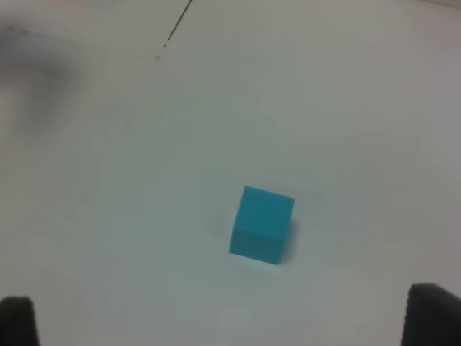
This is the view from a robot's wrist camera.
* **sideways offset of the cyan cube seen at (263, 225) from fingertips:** right by 5.3 centimeters
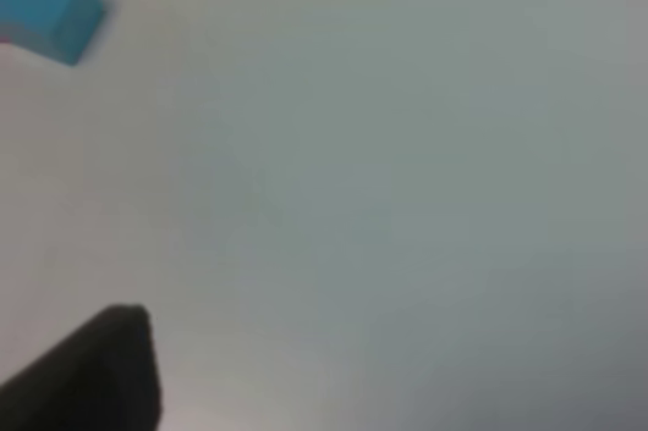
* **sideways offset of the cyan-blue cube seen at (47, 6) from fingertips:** left by 17.5 centimeters
